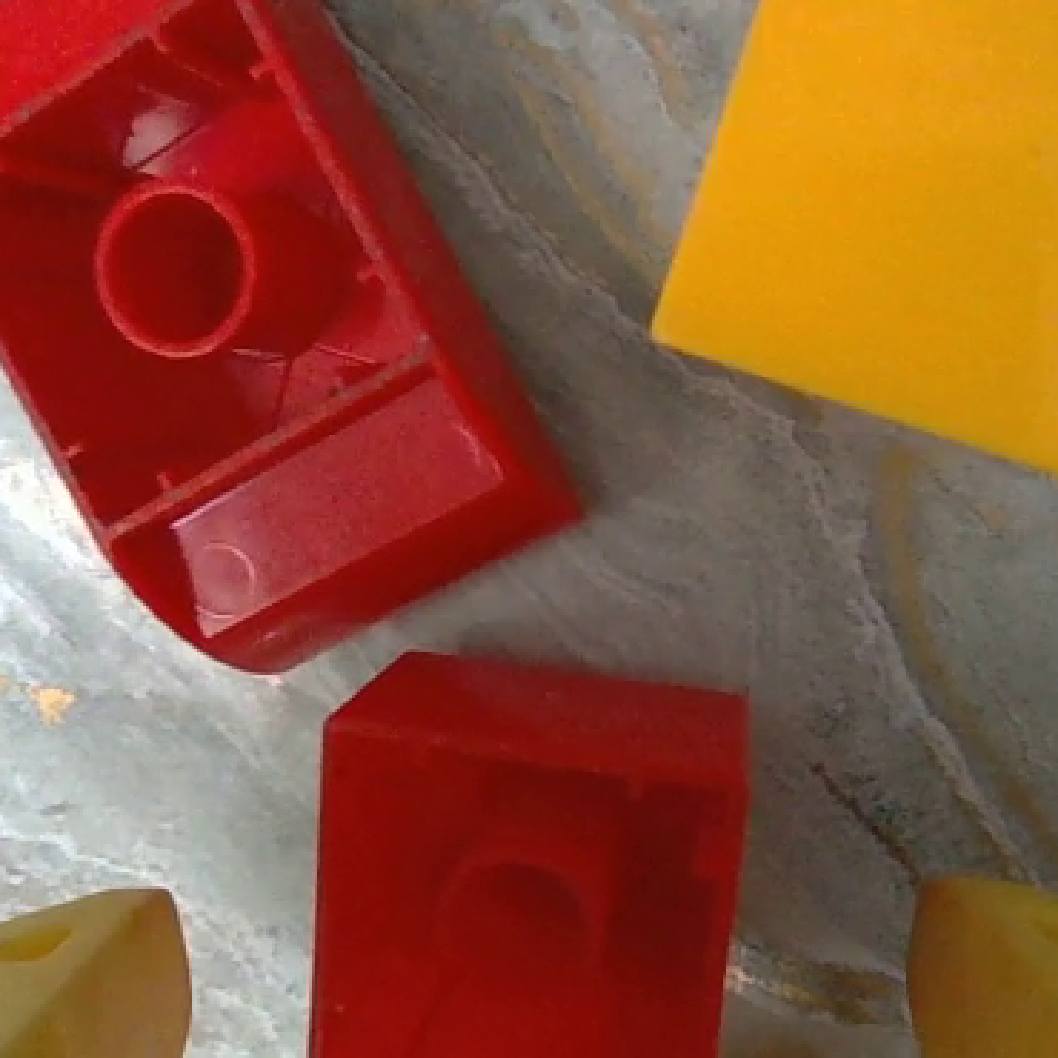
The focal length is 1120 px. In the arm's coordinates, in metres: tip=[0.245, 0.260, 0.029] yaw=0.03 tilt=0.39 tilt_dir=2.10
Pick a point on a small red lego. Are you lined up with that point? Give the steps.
Small red lego: at (530, 902)
Spot straight below the gripper: (551, 938)
Gap right in the picture: about -0.001 m
Gap up in the picture: about 0.006 m
Picture right, in the arm's axes = (cos(yaw), sin(yaw)) = (cos(0.03), sin(0.03)) = (1.000, 0.030)
Picture up, in the arm's axes = (-sin(yaw), cos(yaw)) = (-0.030, 1.000)
Move = gap right * picture right + gap up * picture up = -0.001 * (1.000, 0.030) + 0.006 * (-0.030, 1.000) = (-0.001, 0.006) m
Target = tip + move = (0.245, 0.260) + (-0.001, 0.006) = (0.244, 0.266) m
Length of the move = sqrt((-0.001)^2 + 0.006^2) = 0.006 m
Lined up (within 0.02 m)? 0.006 < 0.02, so yes
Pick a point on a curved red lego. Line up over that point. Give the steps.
Curved red lego: at (224, 416)
Spot straight below the gripper: (551, 938)
Gap right in the picture: about -0.027 m
Gap up in the picture: about 0.044 m
Picture right, in the arm's axes = (cos(yaw), sin(yaw)) = (cos(0.03), sin(0.03)) = (1.000, 0.030)
Picture up, in the arm's axes = (-sin(yaw), cos(yaw)) = (-0.030, 1.000)
Move = gap right * picture right + gap up * picture up = -0.027 * (1.000, 0.030) + 0.044 * (-0.030, 1.000) = (-0.028, 0.043) m
Target = tip + move = (0.245, 0.260) + (-0.028, 0.043) = (0.217, 0.303) m
Length of the move = sqrt((-0.028)^2 + 0.043^2) = 0.051 m
Lined up already (within 0.02 m)? 0.051 >= 0.02, so no
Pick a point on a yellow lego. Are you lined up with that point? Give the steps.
Yellow lego: at (1050, 115)
Spot straight below the gripper: (551, 938)
Gap right in the picture: about 0.033 m
Gap up in the picture: about 0.060 m
Picture right, in the arm's axes = (cos(yaw), sin(yaw)) = (cos(0.03), sin(0.03)) = (1.000, 0.030)
Picture up, in the arm's axes = (-sin(yaw), cos(yaw)) = (-0.030, 1.000)
Move = gap right * picture right + gap up * picture up = 0.033 * (1.000, 0.030) + 0.060 * (-0.030, 1.000) = (0.031, 0.061) m
Target = tip + move = (0.245, 0.260) + (0.031, 0.061) = (0.276, 0.321) m
Length of the move = sqrt(0.031^2 + 0.061^2) = 0.068 m
Lined up (within 0.02 m)? 0.068 >= 0.02, so no
